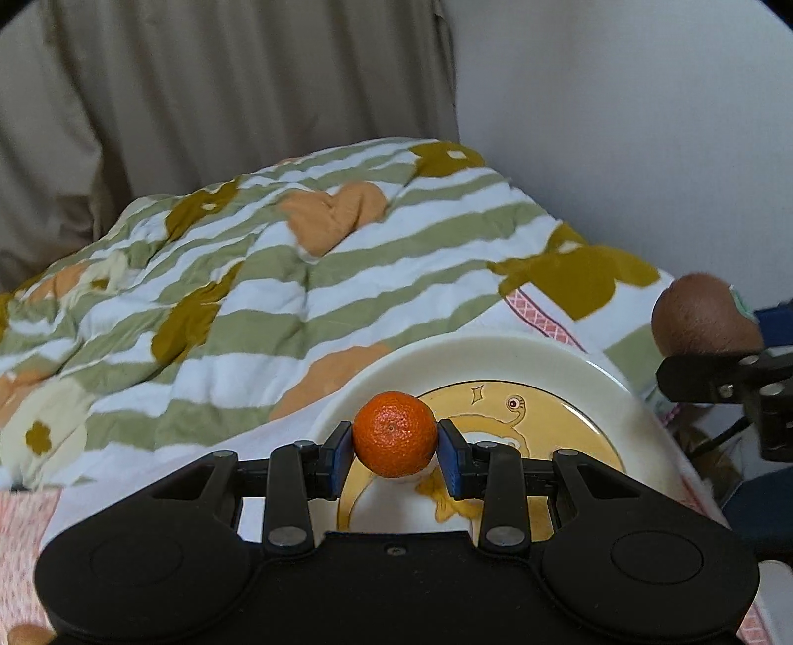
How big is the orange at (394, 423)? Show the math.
Real span ≈ 3.3 cm
Opposite edges: (394, 391), (394, 477)
Apparent span = 477 - 391 = 86 px
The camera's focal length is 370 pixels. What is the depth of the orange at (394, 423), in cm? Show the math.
Depth = focal length × real span / apparent span = 370 × 3.3 / 86 = 14.2 cm
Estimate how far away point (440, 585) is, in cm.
5.1
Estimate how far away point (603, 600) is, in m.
0.040
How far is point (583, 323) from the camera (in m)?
0.388
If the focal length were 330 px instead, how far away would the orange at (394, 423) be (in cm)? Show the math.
Depth = focal length × real span / apparent span = 330 × 3.3 / 86 = 12.7 cm
